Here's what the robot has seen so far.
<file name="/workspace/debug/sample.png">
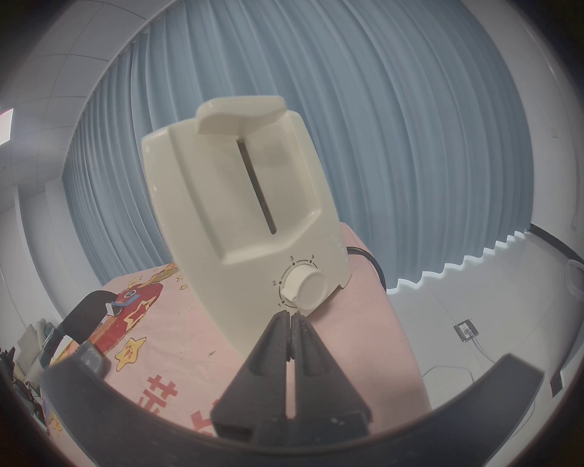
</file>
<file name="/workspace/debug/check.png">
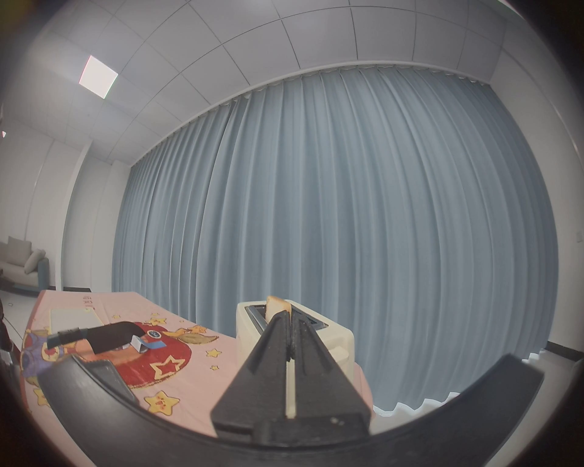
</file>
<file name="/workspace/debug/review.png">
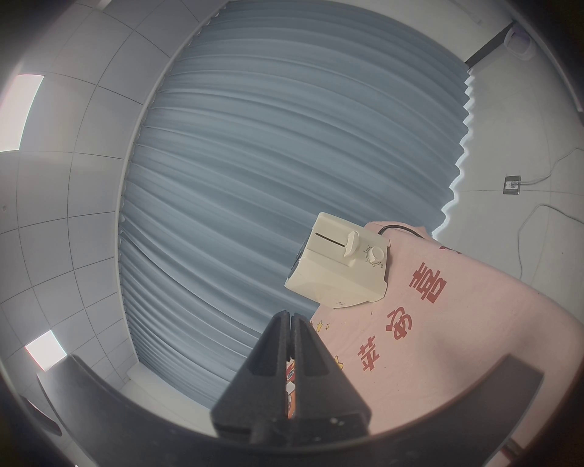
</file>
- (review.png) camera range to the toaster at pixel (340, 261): 25 cm
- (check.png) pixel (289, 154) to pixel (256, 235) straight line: 61 cm
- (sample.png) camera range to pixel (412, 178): 65 cm
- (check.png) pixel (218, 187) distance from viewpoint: 119 cm
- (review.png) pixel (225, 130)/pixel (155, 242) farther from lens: pixel (155, 242)
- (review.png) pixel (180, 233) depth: 111 cm
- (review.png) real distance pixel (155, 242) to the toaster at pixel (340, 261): 164 cm
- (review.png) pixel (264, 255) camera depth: 103 cm
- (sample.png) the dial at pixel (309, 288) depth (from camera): 9 cm
